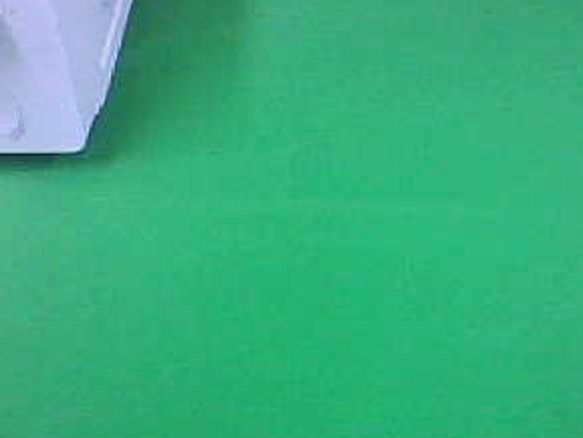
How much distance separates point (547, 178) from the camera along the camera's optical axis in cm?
52.6

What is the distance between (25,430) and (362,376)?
0.480 feet

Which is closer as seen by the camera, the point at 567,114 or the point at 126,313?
the point at 126,313

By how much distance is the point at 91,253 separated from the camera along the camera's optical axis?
502 mm

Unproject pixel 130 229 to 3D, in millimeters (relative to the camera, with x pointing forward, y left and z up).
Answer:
(513, 82, -5)

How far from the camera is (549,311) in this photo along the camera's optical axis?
460mm

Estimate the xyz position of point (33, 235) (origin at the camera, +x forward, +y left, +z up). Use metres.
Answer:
(0.513, 0.132, -0.008)

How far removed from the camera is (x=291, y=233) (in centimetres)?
50.6

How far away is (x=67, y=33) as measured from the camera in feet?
1.65

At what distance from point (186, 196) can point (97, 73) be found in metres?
0.09

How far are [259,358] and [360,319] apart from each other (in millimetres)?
51

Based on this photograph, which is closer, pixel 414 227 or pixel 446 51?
pixel 414 227

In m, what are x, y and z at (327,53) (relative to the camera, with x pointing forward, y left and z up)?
(0.616, -0.022, 0.100)

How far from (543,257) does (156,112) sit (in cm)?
23.5

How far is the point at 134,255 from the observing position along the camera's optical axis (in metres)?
0.50

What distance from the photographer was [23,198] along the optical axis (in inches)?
21.00

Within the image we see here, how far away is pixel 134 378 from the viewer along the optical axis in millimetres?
444

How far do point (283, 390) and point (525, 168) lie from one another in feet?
0.62

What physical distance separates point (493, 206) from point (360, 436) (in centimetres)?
15.5

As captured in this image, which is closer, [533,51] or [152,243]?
[152,243]

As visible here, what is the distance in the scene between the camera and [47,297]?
18.93 inches
